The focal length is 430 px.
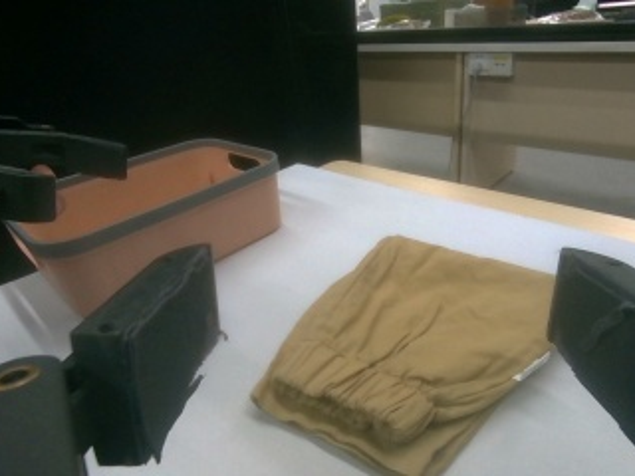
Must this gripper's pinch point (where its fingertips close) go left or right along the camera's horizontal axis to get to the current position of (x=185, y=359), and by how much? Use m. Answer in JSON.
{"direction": "left", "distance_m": 0.040}

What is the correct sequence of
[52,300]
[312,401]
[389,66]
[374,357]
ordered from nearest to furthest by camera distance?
[312,401] → [374,357] → [52,300] → [389,66]

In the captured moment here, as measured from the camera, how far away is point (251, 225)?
505mm

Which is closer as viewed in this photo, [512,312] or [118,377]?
[118,377]

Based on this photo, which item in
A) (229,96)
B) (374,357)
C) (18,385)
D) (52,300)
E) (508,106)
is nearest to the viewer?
(18,385)

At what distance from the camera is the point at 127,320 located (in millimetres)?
69

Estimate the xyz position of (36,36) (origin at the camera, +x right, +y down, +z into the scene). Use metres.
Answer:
(-0.579, -0.417, 0.921)

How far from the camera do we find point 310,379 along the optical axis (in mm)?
282

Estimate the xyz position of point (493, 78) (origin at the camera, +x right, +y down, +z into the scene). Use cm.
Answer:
(69.9, -63.5, 167.0)

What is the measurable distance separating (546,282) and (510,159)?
215.6 cm

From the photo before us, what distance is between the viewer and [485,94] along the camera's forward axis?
1724 mm

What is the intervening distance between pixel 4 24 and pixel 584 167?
8.146 feet

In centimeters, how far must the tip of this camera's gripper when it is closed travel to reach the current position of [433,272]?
29.6

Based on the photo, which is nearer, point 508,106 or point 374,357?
point 374,357

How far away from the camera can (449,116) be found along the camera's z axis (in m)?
1.867

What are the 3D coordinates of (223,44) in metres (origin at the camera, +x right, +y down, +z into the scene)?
(-0.260, -0.538, 1.212)

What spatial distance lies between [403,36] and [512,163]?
0.990 meters

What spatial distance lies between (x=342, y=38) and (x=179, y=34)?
0.558 m

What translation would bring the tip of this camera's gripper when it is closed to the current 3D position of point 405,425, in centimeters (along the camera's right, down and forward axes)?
(3.5, 10.0, 13.0)

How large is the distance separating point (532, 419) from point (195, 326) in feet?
0.855

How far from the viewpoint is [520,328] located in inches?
12.16

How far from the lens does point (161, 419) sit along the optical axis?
73mm

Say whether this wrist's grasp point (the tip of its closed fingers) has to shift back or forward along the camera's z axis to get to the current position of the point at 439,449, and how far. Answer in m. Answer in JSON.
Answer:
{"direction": "forward", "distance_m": 0.134}

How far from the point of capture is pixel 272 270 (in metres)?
0.460

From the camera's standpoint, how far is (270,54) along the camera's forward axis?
1.319 meters

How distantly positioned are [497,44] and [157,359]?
1.794m

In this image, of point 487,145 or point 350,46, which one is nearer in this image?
point 350,46
